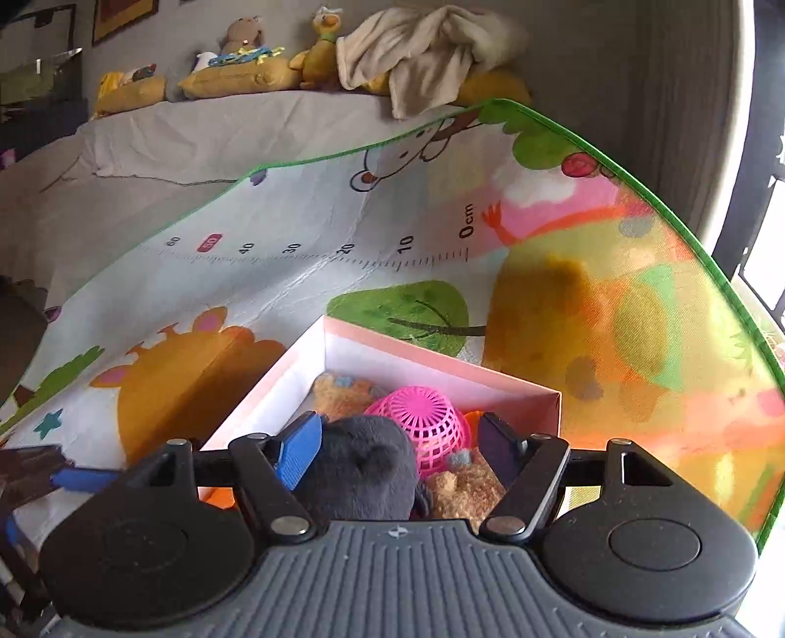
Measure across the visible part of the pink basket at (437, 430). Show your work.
True size ~ 5.8 cm
Opposite edges: (394, 391), (449, 454)
Size in the image = sqrt((449 - 394)**2 + (454 - 391)**2) = 84 px
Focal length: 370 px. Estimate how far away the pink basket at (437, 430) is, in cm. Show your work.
Depth = focal length * true size / size in the image = 370 * 5.8 / 84 = 25.5 cm
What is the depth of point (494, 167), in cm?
38.8
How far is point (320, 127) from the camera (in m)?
0.88
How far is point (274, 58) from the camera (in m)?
0.85
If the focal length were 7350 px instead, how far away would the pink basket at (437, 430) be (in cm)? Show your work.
Depth = focal length * true size / size in the image = 7350 * 5.8 / 84 = 507.5 cm
